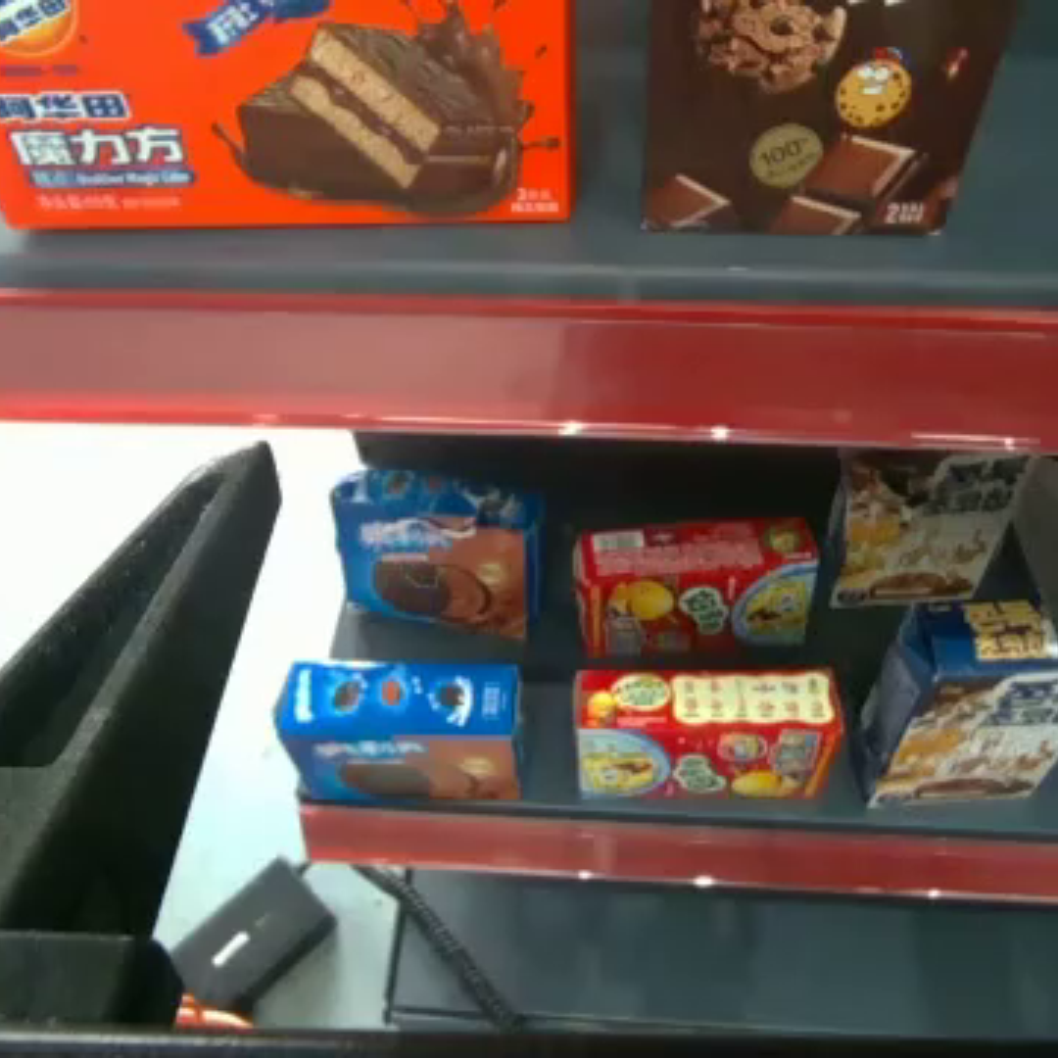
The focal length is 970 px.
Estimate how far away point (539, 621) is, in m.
0.677
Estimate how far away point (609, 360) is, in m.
0.276
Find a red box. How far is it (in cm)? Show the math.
Pixel: (697, 586)
Opposite edges: (578, 591), (812, 582)
Span in pixels = √((812 - 578)² + (591 - 582)²) = 234 px
True span ≈ 15.1 cm
Depth = focal length · true span / span in pixels = 970 · 15.1 / 234 = 62.6 cm
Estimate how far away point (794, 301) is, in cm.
27.2
